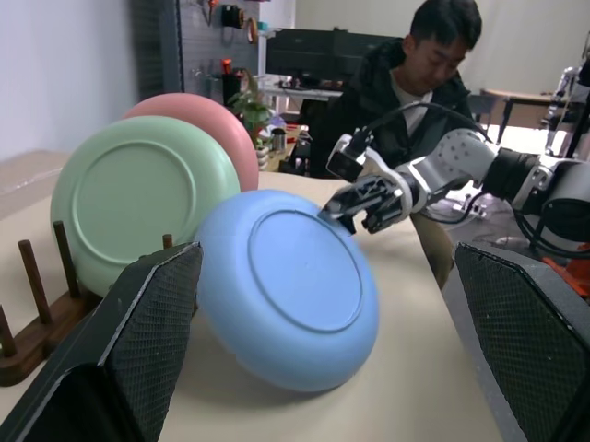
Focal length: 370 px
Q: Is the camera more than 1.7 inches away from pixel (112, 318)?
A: yes
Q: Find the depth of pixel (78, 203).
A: 13.2 inches
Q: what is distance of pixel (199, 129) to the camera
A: 14.1 inches
